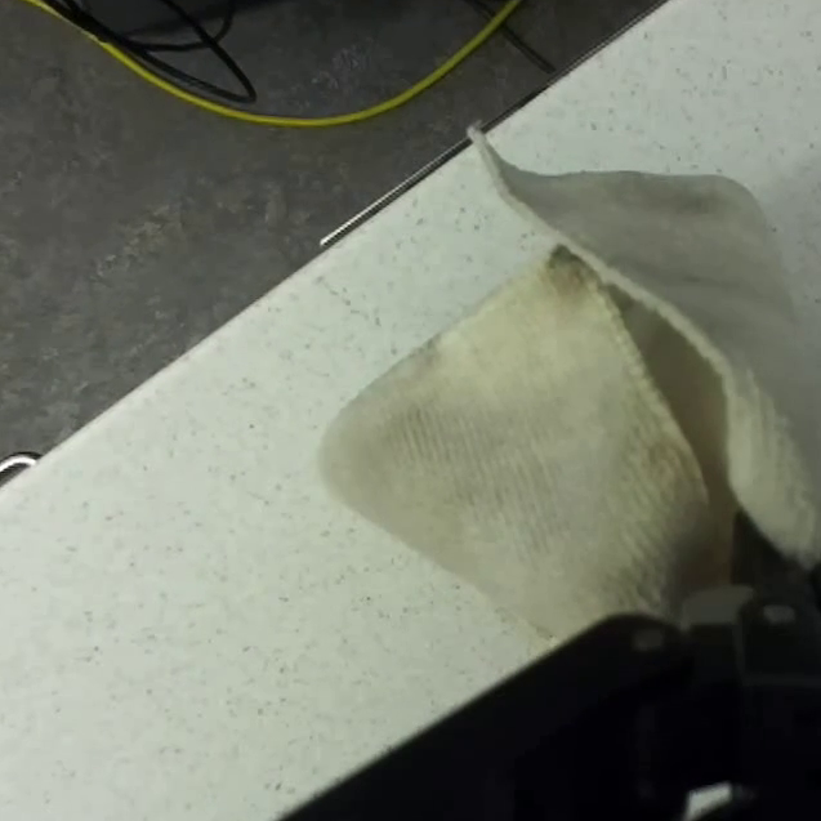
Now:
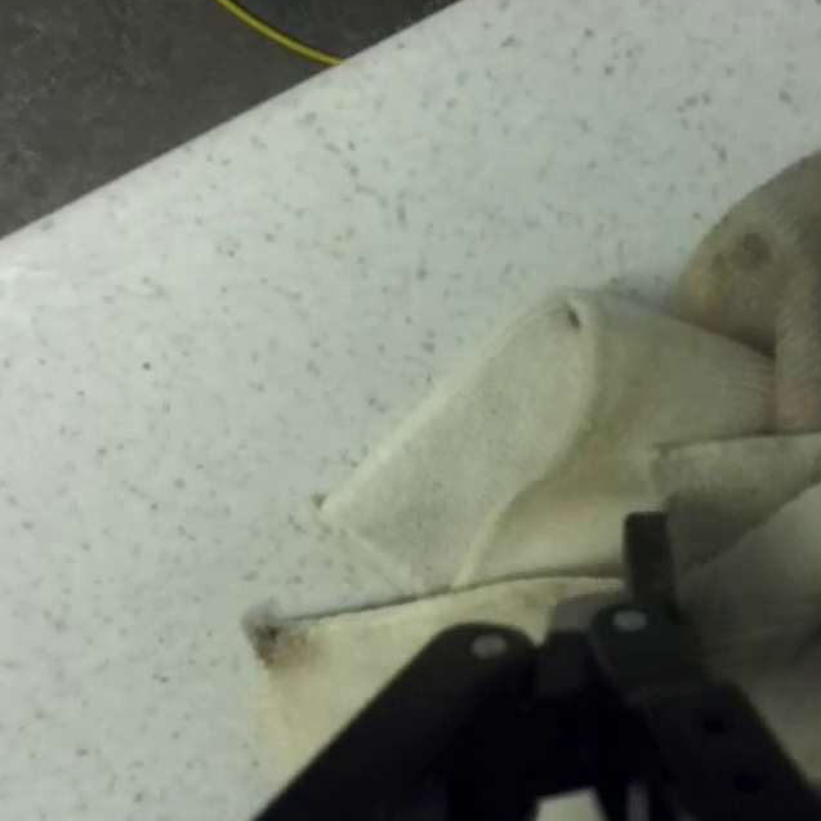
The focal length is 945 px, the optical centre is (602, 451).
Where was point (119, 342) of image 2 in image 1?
[234, 415]
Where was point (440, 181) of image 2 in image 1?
[395, 300]
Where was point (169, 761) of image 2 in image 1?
[296, 646]
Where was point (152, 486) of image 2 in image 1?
[264, 491]
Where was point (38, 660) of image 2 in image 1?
[213, 600]
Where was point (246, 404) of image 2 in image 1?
[309, 437]
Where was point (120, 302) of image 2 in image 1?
[231, 393]
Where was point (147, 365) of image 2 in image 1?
[251, 425]
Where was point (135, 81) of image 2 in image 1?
[92, 163]
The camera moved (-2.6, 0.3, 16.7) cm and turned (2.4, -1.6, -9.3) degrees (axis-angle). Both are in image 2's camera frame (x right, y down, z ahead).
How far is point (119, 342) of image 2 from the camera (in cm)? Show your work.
Same point in image 1: (234, 415)
Lens distortion: small
Without the rotation = (234, 415) rotated by (-2.4, 1.6, 9.3) degrees = (272, 398)
Shift in x = 272 - 119 = 153 px
Pixels from centre = 272 - 602 = -330 px
Depth = (focal length * move right - pixels from centre * move ahead) / shift = (945 * (-2.6) - (-330) * 16.7) / 153 = (-2457 - (-5511)) / 153 = 3054 / 153 = 20.0 cm
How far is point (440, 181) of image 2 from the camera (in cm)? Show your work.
Same point in image 1: (395, 300)
Lens distortion: small
Without the rotation = (395, 300) rotated by (-2.4, 1.6, 9.3) degrees = (447, 312)
Shift in y = 312 - 181 = 131 px
Pixels from centre = 312 - 451 = -139 px
Depth = (focal length * move down - pixels from centre * move ahead) / shift = (945 * 0.3 - (-139) * 16.7) / 131 = (283.5 - (-2321.3)) / 131 = 2604.8 / 131 = 19.9 cm
